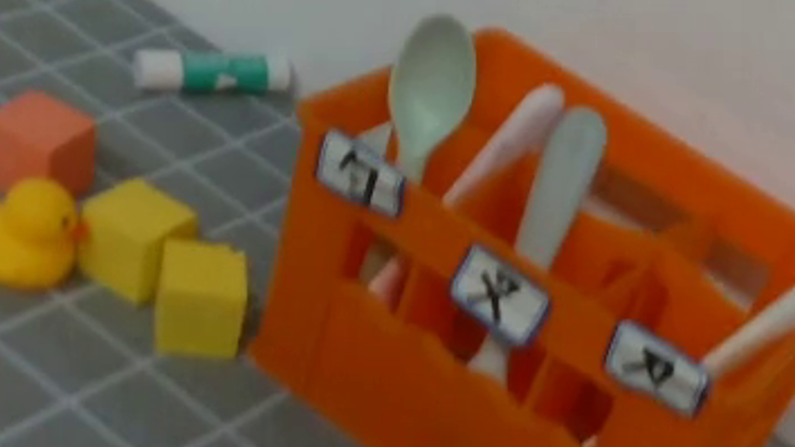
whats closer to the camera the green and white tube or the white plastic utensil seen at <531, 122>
The white plastic utensil, I think.
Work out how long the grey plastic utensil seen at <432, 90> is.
It's 2 in long.
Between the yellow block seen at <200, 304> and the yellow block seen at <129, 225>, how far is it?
roughly 2 in
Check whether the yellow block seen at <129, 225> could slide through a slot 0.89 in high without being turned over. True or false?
false
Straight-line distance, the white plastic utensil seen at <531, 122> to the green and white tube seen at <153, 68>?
Close to 10 in.
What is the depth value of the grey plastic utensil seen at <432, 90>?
22 in from the camera.
